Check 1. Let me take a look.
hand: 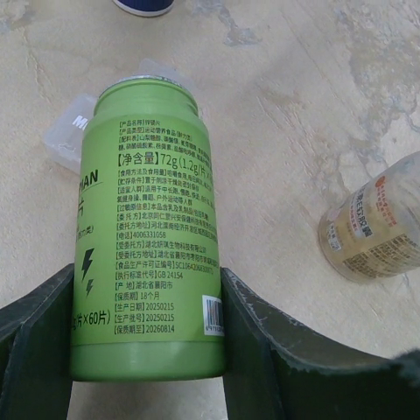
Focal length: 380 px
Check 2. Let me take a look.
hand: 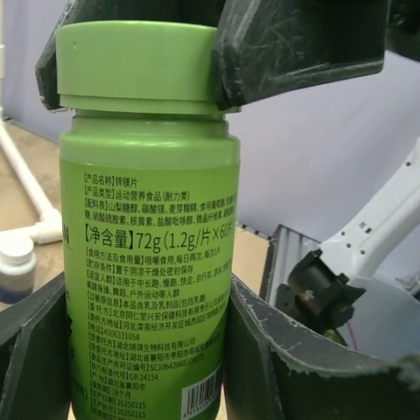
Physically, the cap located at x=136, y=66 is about 3.6 cm in length.
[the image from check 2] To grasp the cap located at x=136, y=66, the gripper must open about 1.8 cm.
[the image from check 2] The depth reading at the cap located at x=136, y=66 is 7.8 cm.
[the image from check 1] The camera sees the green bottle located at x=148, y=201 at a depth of 11.5 cm.
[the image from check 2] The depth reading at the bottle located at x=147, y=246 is 8.7 cm.
